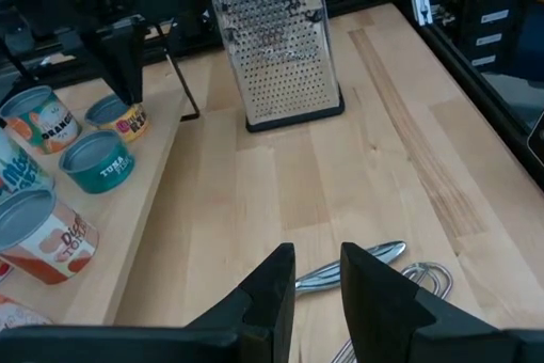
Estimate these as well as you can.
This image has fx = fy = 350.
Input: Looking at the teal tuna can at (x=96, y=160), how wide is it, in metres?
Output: around 0.058 metres
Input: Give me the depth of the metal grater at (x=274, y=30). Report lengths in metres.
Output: around 0.359 metres
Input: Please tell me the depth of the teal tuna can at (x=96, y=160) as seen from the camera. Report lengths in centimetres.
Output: around 35.2 centimetres
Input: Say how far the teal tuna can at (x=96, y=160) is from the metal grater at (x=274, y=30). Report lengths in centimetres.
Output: around 22.8 centimetres
